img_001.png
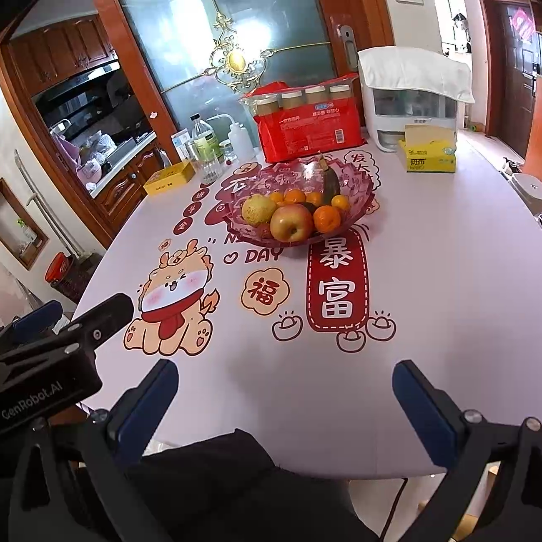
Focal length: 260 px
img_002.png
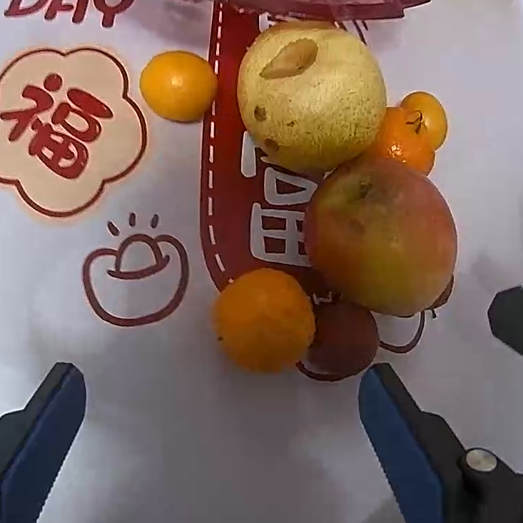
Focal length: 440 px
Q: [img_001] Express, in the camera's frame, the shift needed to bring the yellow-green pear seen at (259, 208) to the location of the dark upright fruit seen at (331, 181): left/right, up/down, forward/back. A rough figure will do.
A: 13cm right, 7cm up and 3cm forward.
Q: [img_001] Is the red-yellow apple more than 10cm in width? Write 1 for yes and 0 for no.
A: 0
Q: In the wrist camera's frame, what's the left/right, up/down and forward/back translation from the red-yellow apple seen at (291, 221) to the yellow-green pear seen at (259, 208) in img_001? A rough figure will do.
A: 5cm left, 3cm up and 4cm forward.
